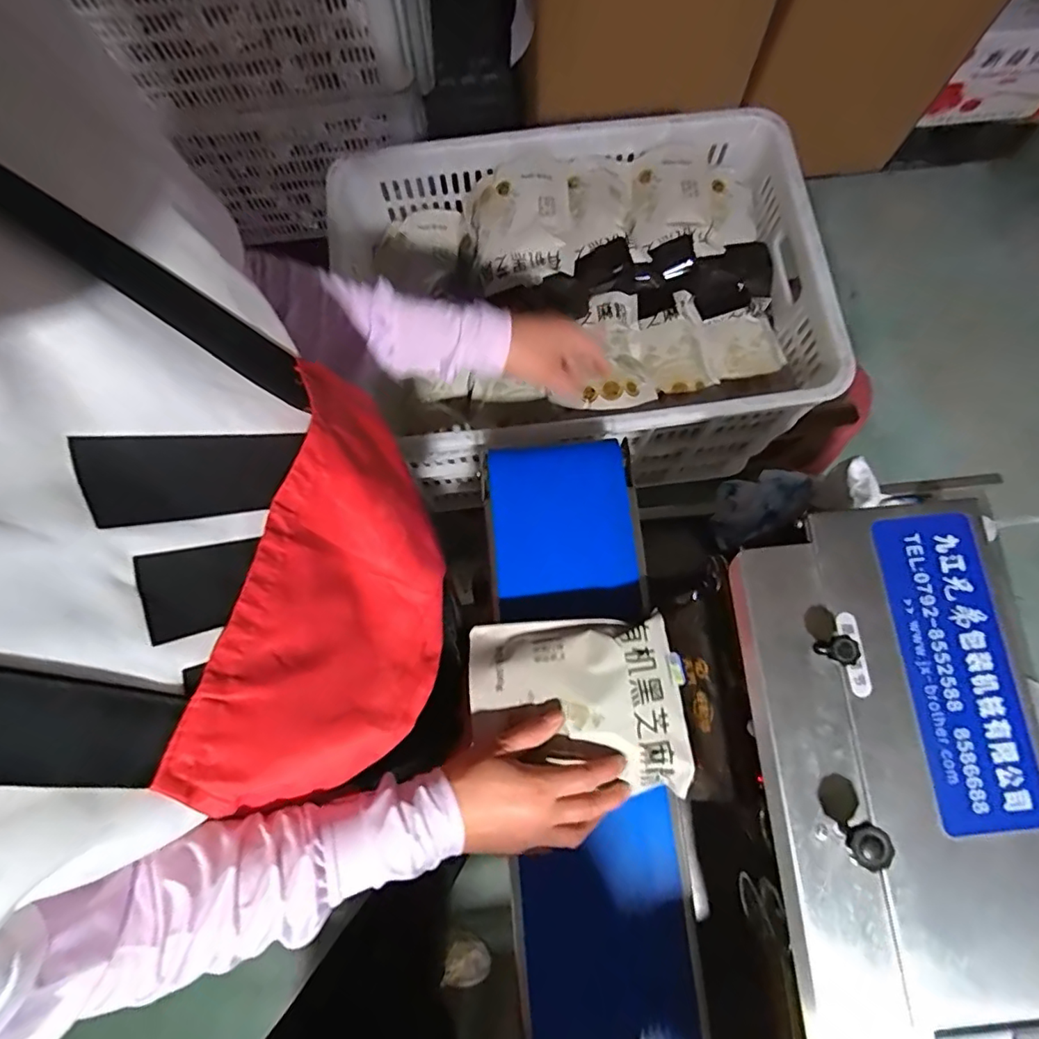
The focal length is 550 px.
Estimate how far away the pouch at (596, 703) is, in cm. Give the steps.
Edge pixels: (470, 705), (683, 705)
Actual span ≈ 17.7 cm
Apparent span = 683 - 470 = 213 px
Distance = focal length × actual span / apparent span = 550 × 17.7 / 213 = 45.7 cm
